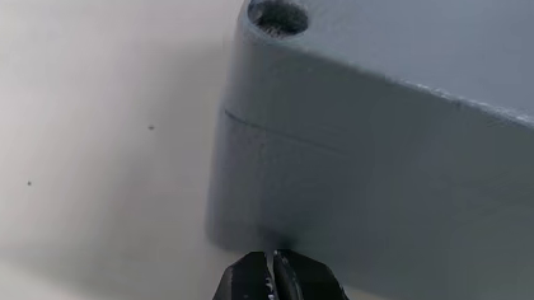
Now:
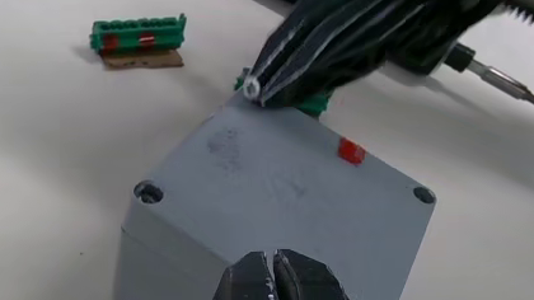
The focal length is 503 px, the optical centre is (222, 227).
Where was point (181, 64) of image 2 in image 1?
out of view
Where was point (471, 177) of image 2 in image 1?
out of view
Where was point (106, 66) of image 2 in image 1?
out of view
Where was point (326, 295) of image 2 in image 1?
on the gripper
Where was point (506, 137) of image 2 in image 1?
out of view
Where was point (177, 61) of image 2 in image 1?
out of view
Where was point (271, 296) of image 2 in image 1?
on the gripper
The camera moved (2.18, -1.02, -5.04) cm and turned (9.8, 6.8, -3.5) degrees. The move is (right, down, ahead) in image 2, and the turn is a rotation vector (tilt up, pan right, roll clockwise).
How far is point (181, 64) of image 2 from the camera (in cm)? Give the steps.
Match in image 1: out of view, so can't triangulate
Depth ≈ 26.7 cm
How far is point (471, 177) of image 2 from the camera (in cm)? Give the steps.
Match in image 1: out of view, so can't triangulate
Depth ≈ 27.6 cm
